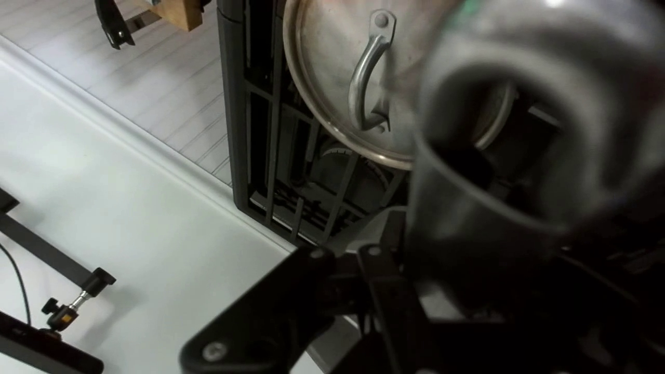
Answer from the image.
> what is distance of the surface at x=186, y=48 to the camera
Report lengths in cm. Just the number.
97.8
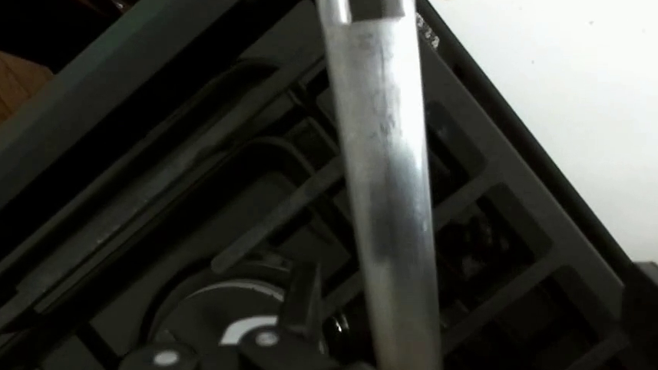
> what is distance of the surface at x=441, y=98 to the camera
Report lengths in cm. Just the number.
27.5
